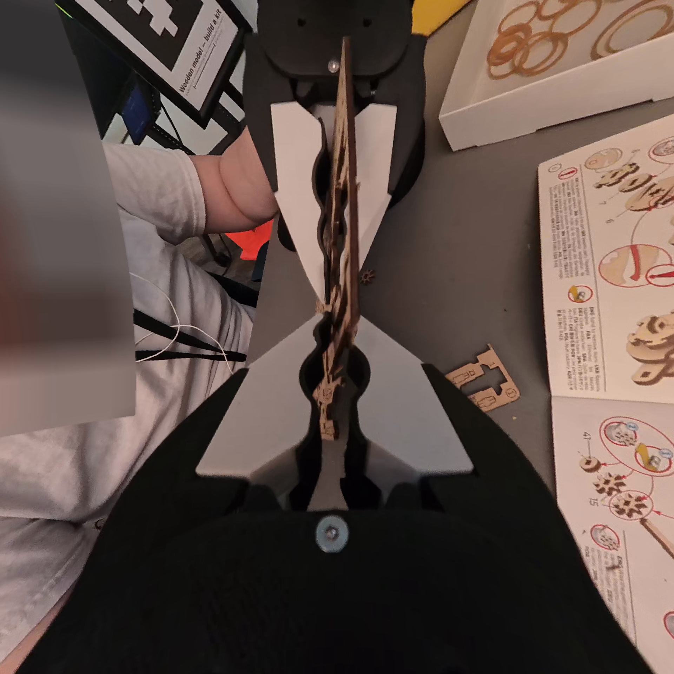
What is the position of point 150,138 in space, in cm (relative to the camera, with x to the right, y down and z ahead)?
(-101.3, -108.1, 153.8)

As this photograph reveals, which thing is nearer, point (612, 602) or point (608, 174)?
point (612, 602)

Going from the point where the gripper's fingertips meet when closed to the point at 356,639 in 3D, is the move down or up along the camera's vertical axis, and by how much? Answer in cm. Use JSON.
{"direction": "down", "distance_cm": 5.5}

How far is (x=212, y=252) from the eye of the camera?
2.072 metres

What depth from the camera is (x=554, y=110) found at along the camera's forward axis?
0.571ft

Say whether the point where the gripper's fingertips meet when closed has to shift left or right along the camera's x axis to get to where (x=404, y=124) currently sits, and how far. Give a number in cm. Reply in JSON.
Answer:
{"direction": "right", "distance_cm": 3.5}

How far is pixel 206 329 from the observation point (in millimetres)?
384

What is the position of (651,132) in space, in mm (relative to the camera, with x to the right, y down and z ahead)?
(164, -107, 147)

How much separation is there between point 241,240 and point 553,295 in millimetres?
1969

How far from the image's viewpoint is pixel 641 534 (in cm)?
11.1

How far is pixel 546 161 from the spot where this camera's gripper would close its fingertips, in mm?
168

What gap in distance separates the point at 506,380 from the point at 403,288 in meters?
0.099

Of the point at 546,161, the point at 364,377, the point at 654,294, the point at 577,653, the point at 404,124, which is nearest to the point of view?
the point at 577,653

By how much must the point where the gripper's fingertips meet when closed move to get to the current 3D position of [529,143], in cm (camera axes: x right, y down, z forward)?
(13.1, -11.7, 3.7)

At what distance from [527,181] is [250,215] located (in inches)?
13.39

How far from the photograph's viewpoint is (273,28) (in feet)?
0.432

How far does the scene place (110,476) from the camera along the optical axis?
28.7cm

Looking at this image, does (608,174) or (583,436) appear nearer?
(583,436)

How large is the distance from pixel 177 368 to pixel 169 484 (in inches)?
12.55

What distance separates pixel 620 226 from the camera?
0.135 metres

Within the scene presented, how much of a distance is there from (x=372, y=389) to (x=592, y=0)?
0.309 m

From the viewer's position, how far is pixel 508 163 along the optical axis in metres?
0.196

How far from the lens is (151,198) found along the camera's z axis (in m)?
0.344

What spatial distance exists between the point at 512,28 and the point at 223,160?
0.328 meters

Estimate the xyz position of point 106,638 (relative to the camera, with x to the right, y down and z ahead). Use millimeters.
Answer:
(-32, 42, 39)

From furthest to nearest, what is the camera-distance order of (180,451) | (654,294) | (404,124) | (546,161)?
(546,161)
(404,124)
(654,294)
(180,451)

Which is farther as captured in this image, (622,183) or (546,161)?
(546,161)
